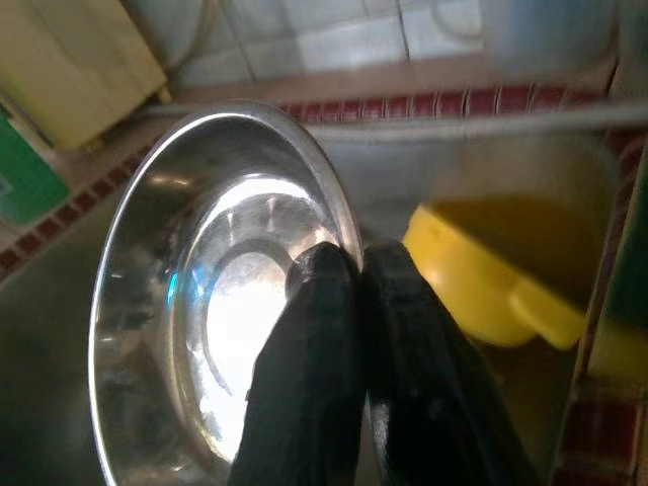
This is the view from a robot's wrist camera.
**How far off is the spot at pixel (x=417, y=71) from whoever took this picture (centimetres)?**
The spot at pixel (x=417, y=71) sits about 30.7 cm away.

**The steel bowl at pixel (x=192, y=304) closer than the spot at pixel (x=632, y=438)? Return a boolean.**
False

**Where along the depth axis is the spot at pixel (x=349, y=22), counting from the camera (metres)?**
0.340 m.

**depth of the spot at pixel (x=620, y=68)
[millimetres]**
I'd estimate 178 mm.

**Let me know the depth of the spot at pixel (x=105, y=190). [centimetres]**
38.1 cm from the camera.

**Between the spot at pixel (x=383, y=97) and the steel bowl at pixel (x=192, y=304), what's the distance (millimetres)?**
About 198 mm.

